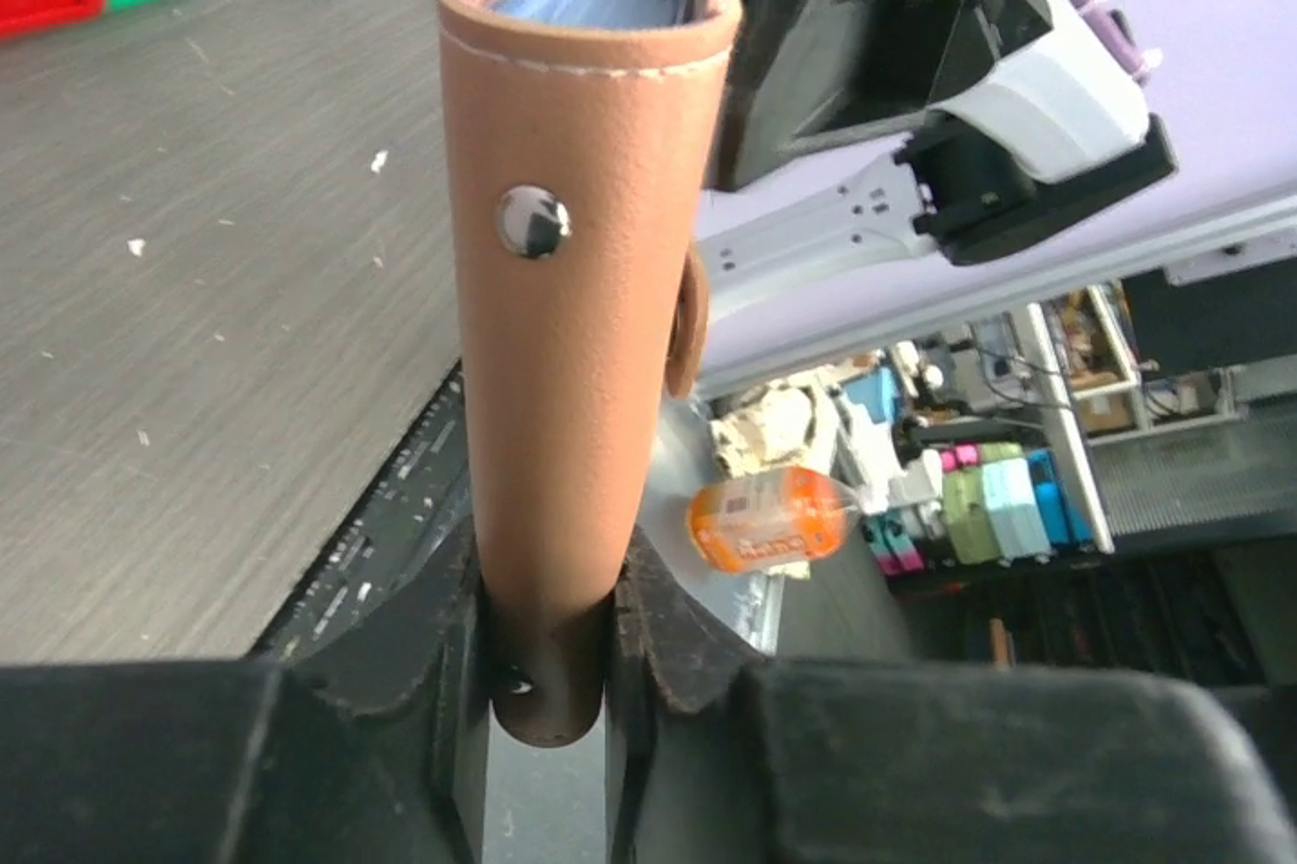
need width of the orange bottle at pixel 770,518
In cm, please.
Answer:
9.7 cm
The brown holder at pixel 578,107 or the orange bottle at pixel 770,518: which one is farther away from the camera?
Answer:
the orange bottle
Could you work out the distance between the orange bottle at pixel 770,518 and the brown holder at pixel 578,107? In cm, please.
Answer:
80.4 cm
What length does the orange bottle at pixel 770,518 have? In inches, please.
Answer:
7.0 in
